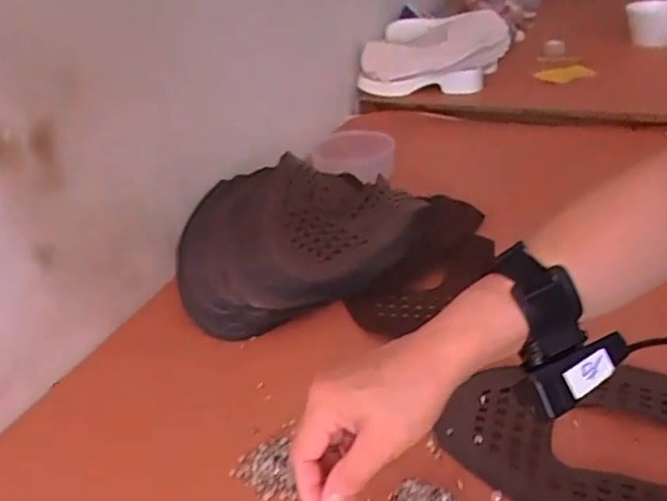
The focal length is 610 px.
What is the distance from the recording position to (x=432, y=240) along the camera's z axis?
74.3 cm

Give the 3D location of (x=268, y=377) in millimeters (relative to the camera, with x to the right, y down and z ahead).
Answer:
(-64, 126, 610)

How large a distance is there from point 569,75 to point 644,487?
3.115 ft

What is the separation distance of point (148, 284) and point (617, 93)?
115.9 cm

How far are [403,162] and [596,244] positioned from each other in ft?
1.964

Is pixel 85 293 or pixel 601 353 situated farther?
pixel 85 293

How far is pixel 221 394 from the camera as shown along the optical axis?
1.956 ft

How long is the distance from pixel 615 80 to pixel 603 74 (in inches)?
1.65

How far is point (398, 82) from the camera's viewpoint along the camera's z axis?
39.56 inches

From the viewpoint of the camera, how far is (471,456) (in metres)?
0.516

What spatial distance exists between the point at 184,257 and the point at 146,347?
14.5 cm

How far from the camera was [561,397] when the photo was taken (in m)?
0.367

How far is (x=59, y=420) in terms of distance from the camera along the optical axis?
57.9 cm

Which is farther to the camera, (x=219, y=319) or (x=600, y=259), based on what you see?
(x=219, y=319)

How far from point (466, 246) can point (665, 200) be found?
395 mm

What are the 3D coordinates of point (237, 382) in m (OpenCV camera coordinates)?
(-0.095, 0.131, 0.608)

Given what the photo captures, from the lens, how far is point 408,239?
0.721 meters

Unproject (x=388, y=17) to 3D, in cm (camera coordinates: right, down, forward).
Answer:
(12.6, -53.2, 140.2)

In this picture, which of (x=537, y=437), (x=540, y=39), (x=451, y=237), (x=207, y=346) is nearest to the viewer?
(x=537, y=437)

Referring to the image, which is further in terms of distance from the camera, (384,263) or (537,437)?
(384,263)

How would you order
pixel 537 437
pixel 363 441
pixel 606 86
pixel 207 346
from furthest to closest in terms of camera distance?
pixel 606 86, pixel 207 346, pixel 537 437, pixel 363 441

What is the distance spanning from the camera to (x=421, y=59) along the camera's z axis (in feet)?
3.437

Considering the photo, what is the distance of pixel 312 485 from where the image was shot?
0.359 metres
